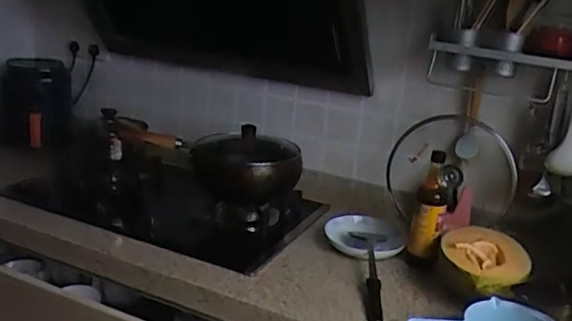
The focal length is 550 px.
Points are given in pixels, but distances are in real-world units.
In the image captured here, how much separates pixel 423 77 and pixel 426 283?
1.752ft

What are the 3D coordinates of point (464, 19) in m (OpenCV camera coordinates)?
(0.429, -0.340, 1.314)

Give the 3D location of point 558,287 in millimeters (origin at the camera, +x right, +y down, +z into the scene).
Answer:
(594, 279, 1194)

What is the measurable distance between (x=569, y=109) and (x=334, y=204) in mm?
642

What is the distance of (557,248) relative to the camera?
47.34 inches

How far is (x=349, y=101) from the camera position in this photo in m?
1.551

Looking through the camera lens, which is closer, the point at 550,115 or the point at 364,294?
the point at 364,294

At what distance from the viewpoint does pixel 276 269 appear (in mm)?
1198

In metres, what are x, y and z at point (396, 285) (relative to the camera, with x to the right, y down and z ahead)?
(0.237, 0.267, 1.178)

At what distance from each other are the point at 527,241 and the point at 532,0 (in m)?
0.572

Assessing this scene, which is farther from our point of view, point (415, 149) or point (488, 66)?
point (415, 149)

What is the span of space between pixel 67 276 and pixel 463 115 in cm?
108.7

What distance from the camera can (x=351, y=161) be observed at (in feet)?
5.114

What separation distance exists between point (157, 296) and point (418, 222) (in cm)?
59.8

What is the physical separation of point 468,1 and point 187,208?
855 mm

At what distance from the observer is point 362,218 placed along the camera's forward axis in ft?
4.708

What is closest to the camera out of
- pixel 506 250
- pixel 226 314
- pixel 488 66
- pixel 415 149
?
pixel 226 314

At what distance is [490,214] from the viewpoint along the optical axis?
1.409 m

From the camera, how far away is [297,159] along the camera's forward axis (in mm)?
1347

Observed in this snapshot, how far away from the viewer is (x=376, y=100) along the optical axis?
1.517m

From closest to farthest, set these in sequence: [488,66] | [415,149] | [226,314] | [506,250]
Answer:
[226,314], [506,250], [488,66], [415,149]

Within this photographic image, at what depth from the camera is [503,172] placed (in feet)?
4.556

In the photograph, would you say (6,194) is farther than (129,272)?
Yes
